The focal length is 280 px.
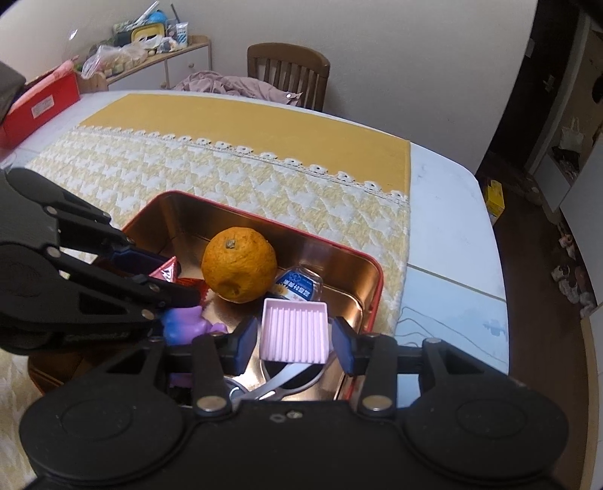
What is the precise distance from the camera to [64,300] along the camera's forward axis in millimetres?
80

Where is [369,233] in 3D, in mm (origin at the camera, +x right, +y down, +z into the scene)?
(77, -25, 283)

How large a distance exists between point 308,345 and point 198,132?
38.0cm

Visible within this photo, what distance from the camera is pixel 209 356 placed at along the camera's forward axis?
81 mm

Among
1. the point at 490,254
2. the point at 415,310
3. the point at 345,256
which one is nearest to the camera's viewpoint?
the point at 345,256

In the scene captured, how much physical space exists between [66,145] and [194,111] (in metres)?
0.280

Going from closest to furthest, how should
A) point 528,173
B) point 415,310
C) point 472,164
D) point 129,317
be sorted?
1. point 129,317
2. point 415,310
3. point 472,164
4. point 528,173

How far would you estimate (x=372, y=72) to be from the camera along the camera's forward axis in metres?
0.897

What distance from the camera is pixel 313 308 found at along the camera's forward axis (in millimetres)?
161

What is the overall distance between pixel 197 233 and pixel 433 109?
1.090m

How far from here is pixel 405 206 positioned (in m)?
0.314

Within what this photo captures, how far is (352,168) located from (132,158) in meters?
0.319

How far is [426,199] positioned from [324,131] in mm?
194

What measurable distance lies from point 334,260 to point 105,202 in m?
0.287

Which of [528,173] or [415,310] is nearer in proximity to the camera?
[415,310]

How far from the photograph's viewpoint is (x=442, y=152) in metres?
1.029

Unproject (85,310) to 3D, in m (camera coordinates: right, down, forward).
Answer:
(-0.089, 0.023, 0.093)

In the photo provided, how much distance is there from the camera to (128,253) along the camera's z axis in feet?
0.512

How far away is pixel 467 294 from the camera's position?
24.6cm

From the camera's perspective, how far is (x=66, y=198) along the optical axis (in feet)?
0.443

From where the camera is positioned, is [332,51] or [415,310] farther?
[332,51]

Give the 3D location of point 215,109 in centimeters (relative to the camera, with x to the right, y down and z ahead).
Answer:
(-14.6, -27.2, 45.1)

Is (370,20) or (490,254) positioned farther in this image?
(370,20)
